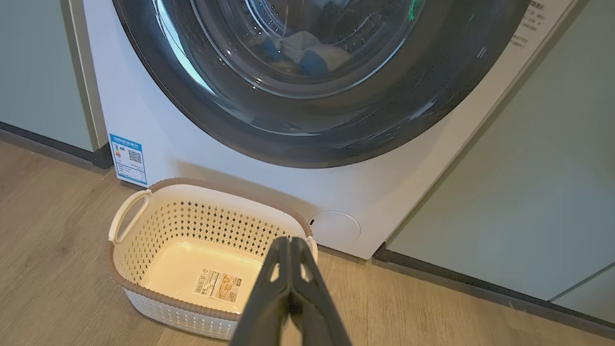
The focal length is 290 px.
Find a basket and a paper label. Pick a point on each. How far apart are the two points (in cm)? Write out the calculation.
Basket: at (188, 250), depth ≈ 59.5 cm
Paper label: at (217, 285), depth ≈ 55.6 cm
Offset in the image plane ≈ 9.1 cm
Depth offset = 59.5 − 55.6 = 3.9 cm
Distance = √(offset in the image plane² + depth offset²) = √(9.1² + 3.9²) = 9.9 cm
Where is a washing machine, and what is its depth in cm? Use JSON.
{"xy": [309, 101], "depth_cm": 42.2}
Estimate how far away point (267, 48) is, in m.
0.414
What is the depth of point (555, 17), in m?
0.306
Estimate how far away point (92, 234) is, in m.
0.583
